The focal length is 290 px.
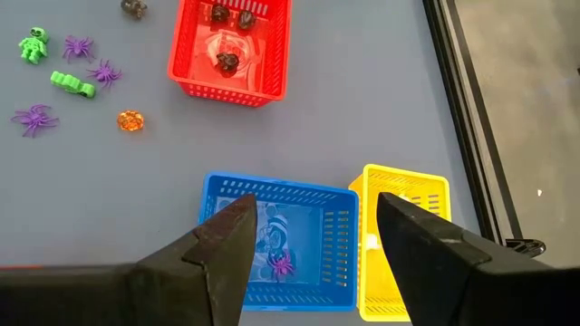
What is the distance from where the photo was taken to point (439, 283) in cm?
7.0

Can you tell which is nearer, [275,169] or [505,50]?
[275,169]

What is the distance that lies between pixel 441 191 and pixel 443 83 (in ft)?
0.672

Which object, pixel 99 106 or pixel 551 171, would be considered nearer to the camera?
pixel 99 106

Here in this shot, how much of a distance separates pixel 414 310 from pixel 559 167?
2347mm

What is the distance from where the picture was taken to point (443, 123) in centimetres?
43.9

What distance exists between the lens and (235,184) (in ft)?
0.921

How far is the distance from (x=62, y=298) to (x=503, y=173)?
1985 millimetres

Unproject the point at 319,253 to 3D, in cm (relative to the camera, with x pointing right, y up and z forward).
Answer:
(3.5, -10.2, 32.9)

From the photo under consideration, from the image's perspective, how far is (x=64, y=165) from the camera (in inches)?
10.79

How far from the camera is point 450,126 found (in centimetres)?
44.2

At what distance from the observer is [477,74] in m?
1.719

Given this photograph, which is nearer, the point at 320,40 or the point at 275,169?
the point at 275,169

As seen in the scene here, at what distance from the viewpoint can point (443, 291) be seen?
6.8cm

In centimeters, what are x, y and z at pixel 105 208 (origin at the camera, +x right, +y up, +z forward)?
(-17.3, -4.4, 27.6)

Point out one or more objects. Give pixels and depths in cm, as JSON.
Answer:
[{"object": "red basket", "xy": [233, 49], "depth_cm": 35.3}, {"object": "blue basket", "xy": [278, 242], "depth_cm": 31.9}]

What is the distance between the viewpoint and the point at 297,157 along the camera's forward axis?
352mm

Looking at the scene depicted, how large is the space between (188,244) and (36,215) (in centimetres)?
27.7
